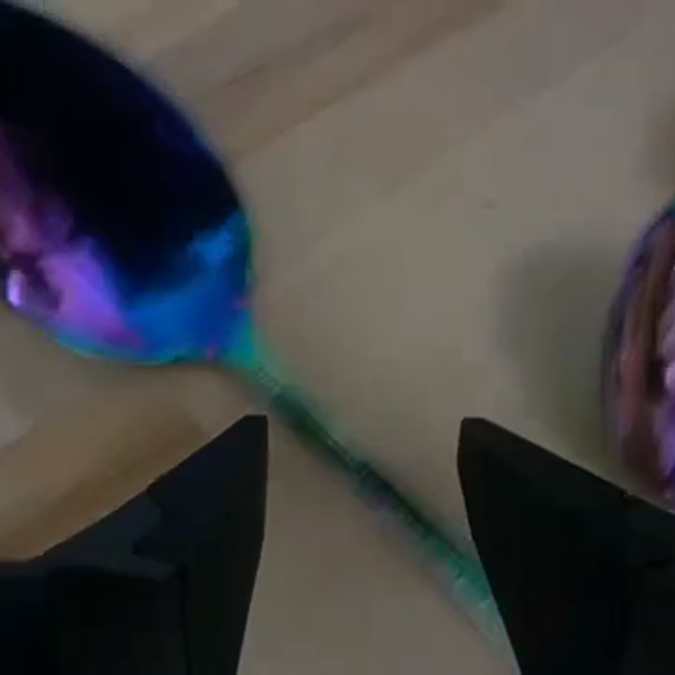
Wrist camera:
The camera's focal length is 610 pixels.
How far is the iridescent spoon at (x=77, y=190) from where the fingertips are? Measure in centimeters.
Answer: Approx. 6.5cm
